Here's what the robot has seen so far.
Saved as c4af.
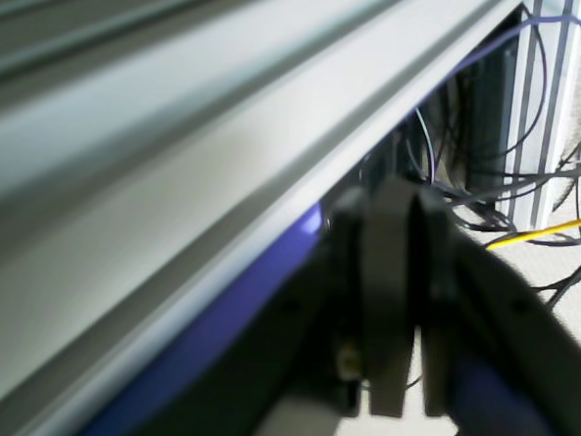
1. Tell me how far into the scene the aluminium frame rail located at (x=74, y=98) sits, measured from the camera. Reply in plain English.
Close to 10.2 cm.
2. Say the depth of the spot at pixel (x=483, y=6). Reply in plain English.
Estimated at 25.2 cm.
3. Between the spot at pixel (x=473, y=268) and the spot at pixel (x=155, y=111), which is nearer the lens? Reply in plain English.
It looks like the spot at pixel (x=473, y=268) is nearer.
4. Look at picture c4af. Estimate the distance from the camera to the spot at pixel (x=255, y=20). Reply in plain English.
13.0 cm or so.
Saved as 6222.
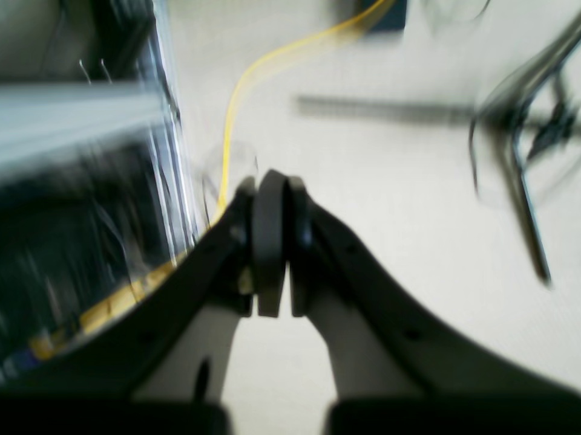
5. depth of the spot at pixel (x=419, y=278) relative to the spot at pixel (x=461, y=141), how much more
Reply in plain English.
I'd say 6.3 cm.
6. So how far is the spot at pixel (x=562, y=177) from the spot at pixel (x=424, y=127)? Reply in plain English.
Straight line: 17.2 cm.
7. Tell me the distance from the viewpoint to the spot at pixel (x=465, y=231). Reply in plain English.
About 41.6 cm from the camera.
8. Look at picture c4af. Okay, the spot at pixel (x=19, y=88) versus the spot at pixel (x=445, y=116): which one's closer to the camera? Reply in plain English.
Closer: the spot at pixel (x=19, y=88)
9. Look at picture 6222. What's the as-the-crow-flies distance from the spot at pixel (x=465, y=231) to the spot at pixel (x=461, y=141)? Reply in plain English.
About 11.2 cm.
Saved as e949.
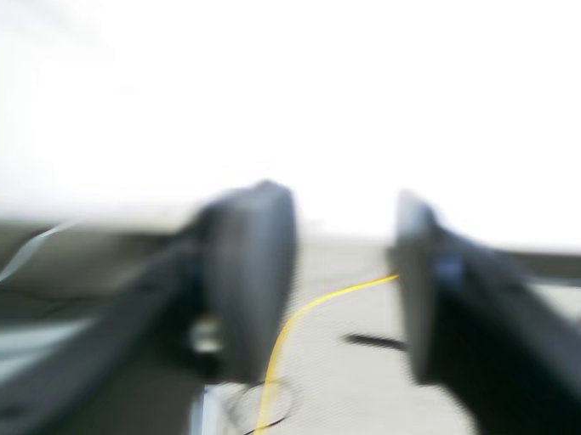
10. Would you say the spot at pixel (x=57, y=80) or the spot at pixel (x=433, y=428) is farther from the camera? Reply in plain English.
Looks like the spot at pixel (x=433, y=428).
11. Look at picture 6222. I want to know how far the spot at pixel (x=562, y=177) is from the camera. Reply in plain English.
Approximately 38.7 cm.
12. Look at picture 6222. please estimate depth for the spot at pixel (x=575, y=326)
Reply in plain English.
Roughly 46.3 cm from the viewpoint.
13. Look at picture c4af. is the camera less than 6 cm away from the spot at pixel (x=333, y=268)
No
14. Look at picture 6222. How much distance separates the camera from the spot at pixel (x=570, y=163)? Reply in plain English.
That's 38.1 cm.
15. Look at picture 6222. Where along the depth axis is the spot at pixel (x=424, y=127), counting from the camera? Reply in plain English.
Its depth is about 37.2 cm.
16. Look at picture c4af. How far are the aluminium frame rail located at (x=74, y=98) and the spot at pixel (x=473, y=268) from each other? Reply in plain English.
~7.4 cm
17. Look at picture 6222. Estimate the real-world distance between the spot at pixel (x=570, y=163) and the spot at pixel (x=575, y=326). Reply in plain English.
I'd say 24.0 cm.
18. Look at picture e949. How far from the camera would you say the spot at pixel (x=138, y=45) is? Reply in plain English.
16.8 cm.
